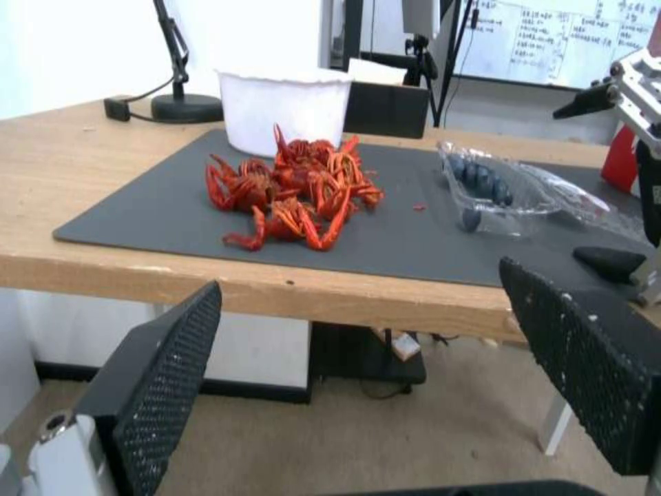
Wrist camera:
What's the 3D distance pixel (460, 94) to pixel (589, 173) (mm)? Just the number.

2353

Compute the depth difference, pixel (460, 94) minus pixel (308, 96). [mm] Just the number.

2240

farther from camera: pixel (314, 359) than pixel (54, 170)?

Yes.

